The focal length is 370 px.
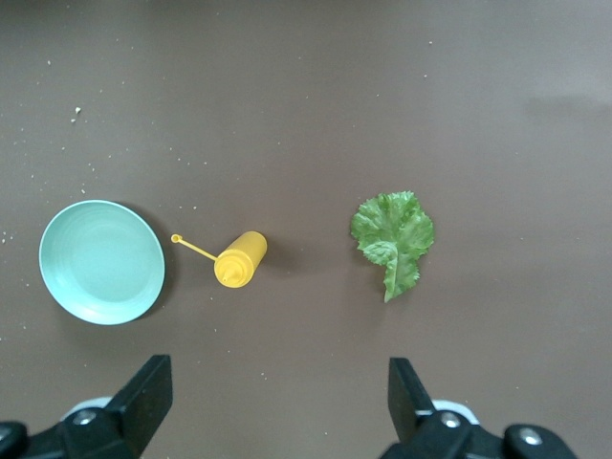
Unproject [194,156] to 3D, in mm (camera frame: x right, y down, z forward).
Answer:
(-173, -114, 562)

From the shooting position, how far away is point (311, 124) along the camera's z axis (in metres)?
0.549

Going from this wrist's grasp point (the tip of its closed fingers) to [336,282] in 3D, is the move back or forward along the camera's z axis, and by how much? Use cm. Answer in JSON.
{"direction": "forward", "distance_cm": 42.2}

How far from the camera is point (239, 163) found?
56.1cm

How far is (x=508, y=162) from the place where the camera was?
0.546 meters

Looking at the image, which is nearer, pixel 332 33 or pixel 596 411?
pixel 332 33

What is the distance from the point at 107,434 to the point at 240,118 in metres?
0.506

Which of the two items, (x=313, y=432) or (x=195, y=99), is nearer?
(x=195, y=99)

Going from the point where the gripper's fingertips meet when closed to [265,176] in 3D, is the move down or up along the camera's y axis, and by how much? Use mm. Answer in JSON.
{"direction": "up", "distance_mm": 143}

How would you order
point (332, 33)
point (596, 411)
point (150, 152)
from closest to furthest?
point (332, 33) → point (150, 152) → point (596, 411)

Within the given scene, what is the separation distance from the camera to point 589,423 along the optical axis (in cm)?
60.6

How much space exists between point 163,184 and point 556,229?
60.5cm

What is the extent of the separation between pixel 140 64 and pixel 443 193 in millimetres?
491

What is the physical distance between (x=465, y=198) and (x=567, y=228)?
0.163 meters

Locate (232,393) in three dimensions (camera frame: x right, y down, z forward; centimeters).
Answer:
(-12.8, 27.4, 62.2)

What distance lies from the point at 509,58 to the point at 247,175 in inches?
16.34

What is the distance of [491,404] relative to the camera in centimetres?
60.7

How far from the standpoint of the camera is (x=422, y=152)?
1.801 feet

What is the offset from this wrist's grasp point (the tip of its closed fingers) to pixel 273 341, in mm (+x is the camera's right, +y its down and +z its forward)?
(-47, 121, 441)

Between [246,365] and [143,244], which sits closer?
[143,244]

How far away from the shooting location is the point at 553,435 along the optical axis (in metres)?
0.096

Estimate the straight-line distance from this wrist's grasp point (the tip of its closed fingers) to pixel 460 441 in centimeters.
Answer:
8.5

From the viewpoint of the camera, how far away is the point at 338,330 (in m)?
0.598

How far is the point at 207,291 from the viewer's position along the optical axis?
0.595m

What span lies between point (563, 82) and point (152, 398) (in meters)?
0.639

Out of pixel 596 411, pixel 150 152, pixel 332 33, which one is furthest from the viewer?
pixel 596 411

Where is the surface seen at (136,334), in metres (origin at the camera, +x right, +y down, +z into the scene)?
(-0.287, 0.171, 0.612)
